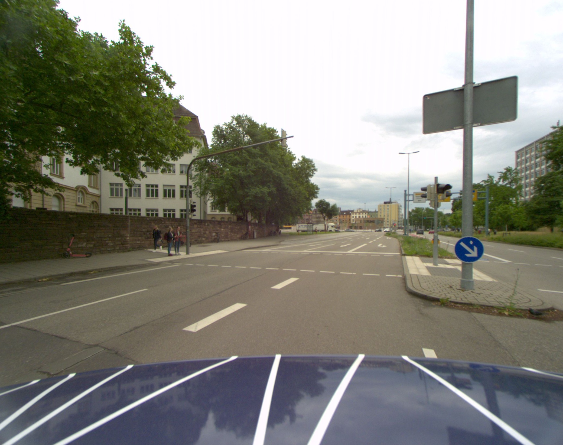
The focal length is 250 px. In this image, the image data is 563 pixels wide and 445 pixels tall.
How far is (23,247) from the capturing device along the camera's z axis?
1042 cm

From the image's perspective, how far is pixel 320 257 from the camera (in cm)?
1340

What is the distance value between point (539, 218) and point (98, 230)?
6181 centimetres

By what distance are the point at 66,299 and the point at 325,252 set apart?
13.2 metres

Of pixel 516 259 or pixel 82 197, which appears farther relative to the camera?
pixel 82 197

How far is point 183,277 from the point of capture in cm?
869

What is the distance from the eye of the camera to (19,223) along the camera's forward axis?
33.8ft

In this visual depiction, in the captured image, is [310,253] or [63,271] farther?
[310,253]

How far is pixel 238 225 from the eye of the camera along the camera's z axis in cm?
3019

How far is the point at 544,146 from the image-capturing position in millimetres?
26029

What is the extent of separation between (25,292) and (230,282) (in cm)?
571

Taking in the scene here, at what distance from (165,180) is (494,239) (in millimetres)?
44736

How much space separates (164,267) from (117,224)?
5848 millimetres

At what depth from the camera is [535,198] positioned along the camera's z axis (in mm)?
44656

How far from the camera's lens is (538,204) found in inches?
1698

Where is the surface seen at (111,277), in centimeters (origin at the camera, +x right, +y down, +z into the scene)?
(-623, 203, 886)

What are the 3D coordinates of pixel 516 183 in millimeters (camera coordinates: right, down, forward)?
(54187, -8944, 58157)

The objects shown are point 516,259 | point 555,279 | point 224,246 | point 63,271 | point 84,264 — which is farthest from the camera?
point 224,246

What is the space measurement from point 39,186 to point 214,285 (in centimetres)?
1215

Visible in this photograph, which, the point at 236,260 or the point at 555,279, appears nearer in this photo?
the point at 555,279

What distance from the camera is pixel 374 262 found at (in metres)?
11.5

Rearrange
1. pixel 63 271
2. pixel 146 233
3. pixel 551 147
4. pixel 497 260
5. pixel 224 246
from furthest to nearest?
1. pixel 551 147
2. pixel 224 246
3. pixel 146 233
4. pixel 497 260
5. pixel 63 271

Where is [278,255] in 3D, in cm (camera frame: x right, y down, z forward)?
(-19, 204, 1507)
